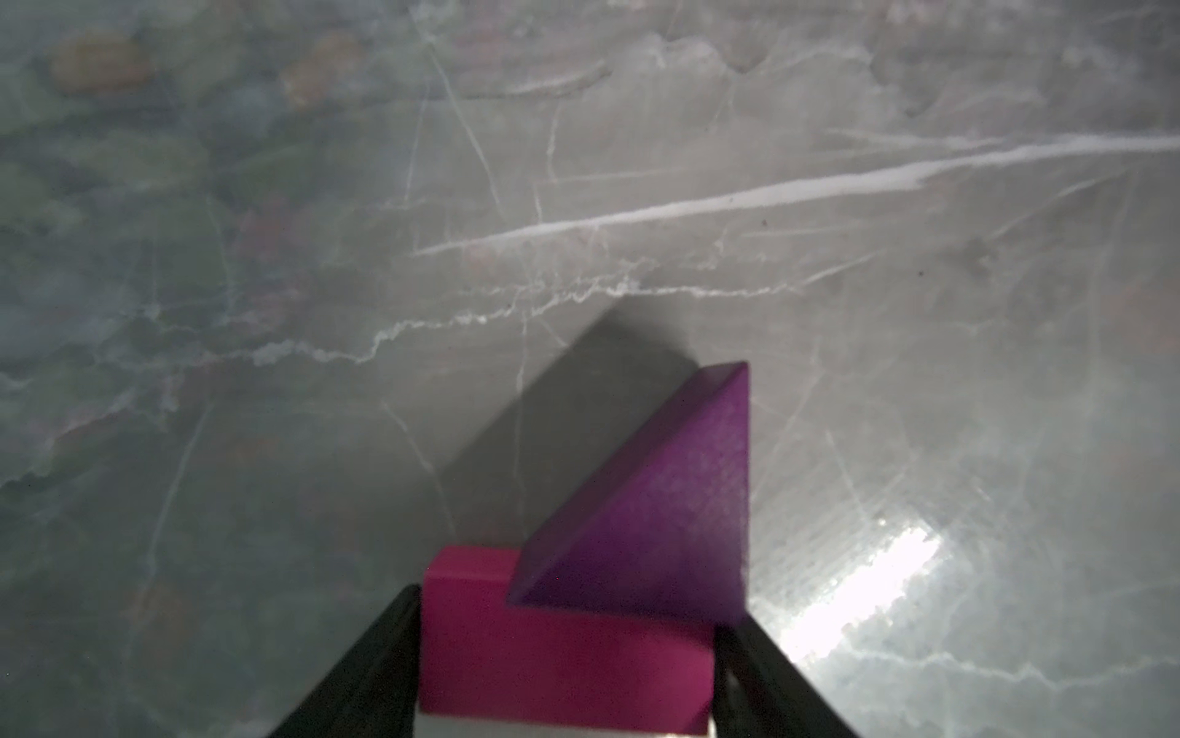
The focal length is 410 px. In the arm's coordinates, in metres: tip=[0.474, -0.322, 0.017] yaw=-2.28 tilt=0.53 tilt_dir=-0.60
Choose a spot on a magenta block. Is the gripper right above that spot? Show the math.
Magenta block: at (562, 657)
Where the gripper would land: (576, 604)
Offset right in the image: about -0.002 m
Offset up in the image: about -0.002 m
Image right, in the arm's axes = (cos(yaw), sin(yaw)) = (cos(-2.28), sin(-2.28)) = (-0.651, -0.759)
Image up, in the arm's axes = (-sin(yaw), cos(yaw)) = (0.759, -0.651)
Move = offset right * image right + offset up * image up = -0.002 * (-0.651, -0.759) + (-0.002) * (0.759, -0.651) = (0.000, 0.003) m
Goal = tip + move = (0.474, -0.322) + (0.000, 0.003) = (0.474, -0.319) m
Length of the move = sqrt(0.000^2 + 0.003^2) = 0.003 m
Lined up (within 0.02 m)? 0.003 < 0.02, so yes
